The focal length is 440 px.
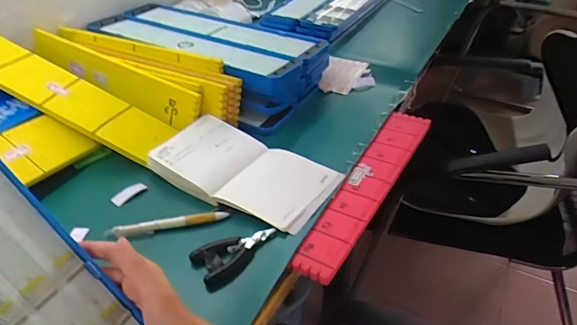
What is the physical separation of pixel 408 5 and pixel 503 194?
54.3cm

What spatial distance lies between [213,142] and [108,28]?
41.9cm

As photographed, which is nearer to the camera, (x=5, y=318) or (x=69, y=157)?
(x=5, y=318)

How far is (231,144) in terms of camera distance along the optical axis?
2.093 feet

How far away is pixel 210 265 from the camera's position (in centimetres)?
48.8

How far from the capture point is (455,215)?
0.94 metres

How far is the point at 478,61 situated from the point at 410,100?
54.9 cm

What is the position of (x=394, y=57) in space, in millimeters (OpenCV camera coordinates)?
(215, -212, 886)

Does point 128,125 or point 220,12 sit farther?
point 220,12

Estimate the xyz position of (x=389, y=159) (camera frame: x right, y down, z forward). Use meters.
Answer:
(0.145, -0.004, 0.628)

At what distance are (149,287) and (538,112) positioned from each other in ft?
3.66

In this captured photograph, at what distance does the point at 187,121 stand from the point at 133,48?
0.660 feet

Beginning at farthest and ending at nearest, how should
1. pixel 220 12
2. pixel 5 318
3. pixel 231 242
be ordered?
pixel 220 12, pixel 231 242, pixel 5 318

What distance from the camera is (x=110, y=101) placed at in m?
0.69

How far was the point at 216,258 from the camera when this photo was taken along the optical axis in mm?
491

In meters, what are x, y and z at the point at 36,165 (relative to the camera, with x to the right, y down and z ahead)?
(-0.339, 0.004, 0.591)

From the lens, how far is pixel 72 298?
36.8 cm

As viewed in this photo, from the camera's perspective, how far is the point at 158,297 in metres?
0.35

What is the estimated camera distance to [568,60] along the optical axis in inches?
38.85

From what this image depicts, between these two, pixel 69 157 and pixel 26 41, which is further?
pixel 26 41

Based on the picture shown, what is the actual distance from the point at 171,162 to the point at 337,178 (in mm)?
228

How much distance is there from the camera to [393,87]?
793 millimetres

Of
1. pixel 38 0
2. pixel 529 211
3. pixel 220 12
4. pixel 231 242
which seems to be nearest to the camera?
pixel 231 242
